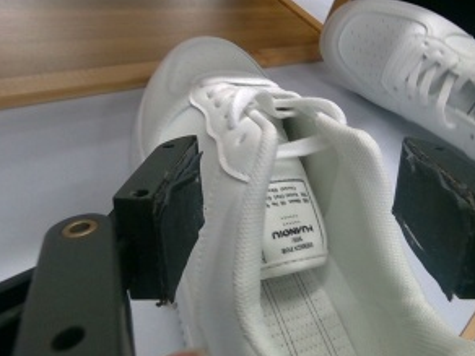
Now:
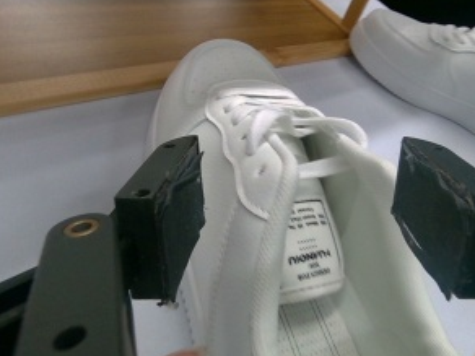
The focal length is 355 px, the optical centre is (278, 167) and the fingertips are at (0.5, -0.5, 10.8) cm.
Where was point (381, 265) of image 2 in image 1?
[362, 236]
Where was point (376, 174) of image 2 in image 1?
[354, 148]
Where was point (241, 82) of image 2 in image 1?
[224, 72]
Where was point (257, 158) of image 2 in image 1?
[238, 130]
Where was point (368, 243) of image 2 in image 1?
[349, 216]
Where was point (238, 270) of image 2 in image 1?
[221, 247]
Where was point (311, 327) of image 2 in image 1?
[296, 303]
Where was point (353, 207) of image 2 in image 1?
[334, 184]
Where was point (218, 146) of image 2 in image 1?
[202, 127]
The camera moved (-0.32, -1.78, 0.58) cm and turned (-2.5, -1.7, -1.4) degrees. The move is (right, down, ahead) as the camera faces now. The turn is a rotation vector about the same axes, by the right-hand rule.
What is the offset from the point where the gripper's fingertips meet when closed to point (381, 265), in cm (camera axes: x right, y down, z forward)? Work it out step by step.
Same point in image 1: (362, 236)
Lens distortion: small
Corrected for the turn = (362, 236) rotated by (2.5, 1.7, 1.4) degrees = (371, 223)
Shift in y = 223 - 265 = -42 px
Pixels from centre = 223 - 167 = 56 px
Depth = (focal length · move down - pixels from centre · move ahead) / shift = (355 · (-1.78) - 56 · 0.58) / (-42) = (-631.9 - 32.48) / (-42) = -664.38 / (-42) = 15.8 cm
Right of the camera = (x - centre x) · depth / focal length = (381 - 278) · 15.8 / 355 = 4.6 cm
Down from the camera = (y - centre y) · depth / focal length = (265 - 167) · 15.8 / 355 = 4.4 cm
Offset = (right, down, depth) - fingertips = (4.6, 4.4, 15.8) - (0.5, -0.5, 10.8) = (4.1, 4.9, 5.0) cm
Between the fingers? no
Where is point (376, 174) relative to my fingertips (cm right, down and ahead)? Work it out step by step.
Same point in image 1: (354, 148)
Lens distortion: small
Corrected for the turn = (354, 148) rotated by (2.5, 1.7, 1.4) degrees = (366, 134)
Shift in y = 134 - 174 = -40 px
Pixels from centre = 134 - 167 = -33 px
Depth = (focal length · move down - pixels from centre · move ahead) / shift = (355 · (-1.78) - (-33) · 0.58) / (-40) = (-631.9 - (-19.14)) / (-40) = -612.76 / (-40) = 15.3 cm
Right of the camera = (x - centre x) · depth / focal length = (376 - 278) · 15.3 / 355 = 4.2 cm
Down from the camera = (y - centre y) · depth / focal length = (174 - 167) · 15.3 / 355 = 0.3 cm
Offset = (right, down, depth) - fingertips = (4.2, 0.3, 15.3) - (0.5, -0.5, 10.8) = (3.7, 0.8, 4.5) cm
Between the fingers? no
